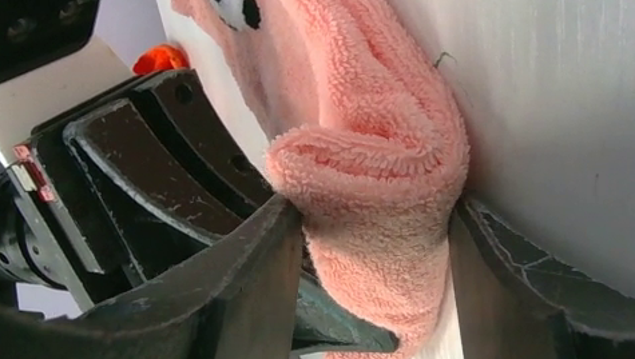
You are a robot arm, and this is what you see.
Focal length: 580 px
Query: Which is closer to the camera if you compare pixel (261, 302) and the pink towel located at (377, 144)?
(a) the pink towel located at (377, 144) (b) pixel (261, 302)
Result: b
Query: Please report the distance between the lens and pixel (594, 342).
(a) 4.2 centimetres (b) 9.0 centimetres
Result: a
Query: Please report the distance between the lens and pixel (381, 28).
(a) 14.2 centimetres (b) 28.3 centimetres
Result: a
Query: For pixel (284, 163) and pixel (3, 150), whose distance to the camera is larger?
(a) pixel (3, 150) (b) pixel (284, 163)
Result: a
